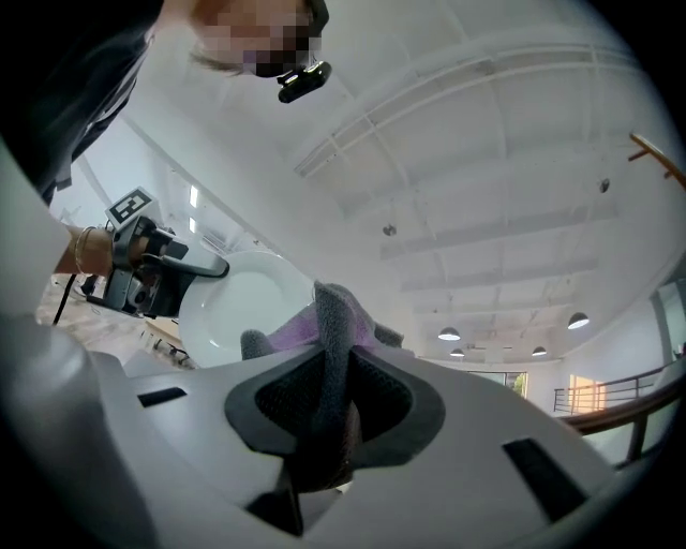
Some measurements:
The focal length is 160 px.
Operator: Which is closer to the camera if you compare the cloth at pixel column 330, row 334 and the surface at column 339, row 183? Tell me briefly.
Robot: The cloth at pixel column 330, row 334 is the nearer one.
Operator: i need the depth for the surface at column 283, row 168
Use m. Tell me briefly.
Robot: About 2.23 m from the camera.
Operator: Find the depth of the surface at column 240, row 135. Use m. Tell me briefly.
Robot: It's roughly 1.72 m from the lens.
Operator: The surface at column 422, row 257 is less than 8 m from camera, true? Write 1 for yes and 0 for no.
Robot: 1
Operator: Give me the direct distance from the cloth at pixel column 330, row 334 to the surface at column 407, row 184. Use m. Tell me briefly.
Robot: Just about 2.78 m.
